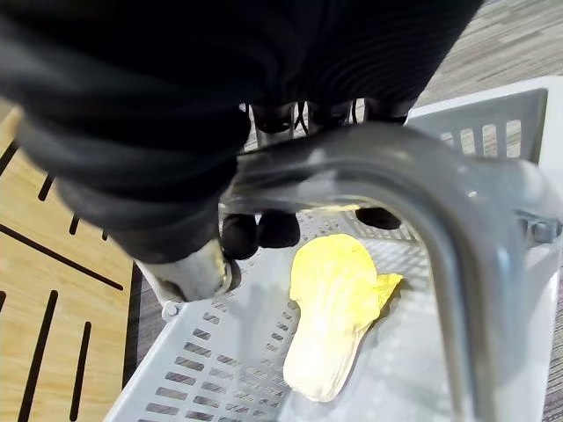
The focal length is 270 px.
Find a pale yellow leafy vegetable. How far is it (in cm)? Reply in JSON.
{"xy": [339, 308], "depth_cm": 30.5}
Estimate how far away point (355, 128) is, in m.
0.069
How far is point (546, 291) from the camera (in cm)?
12.8
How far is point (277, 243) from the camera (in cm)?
12.3
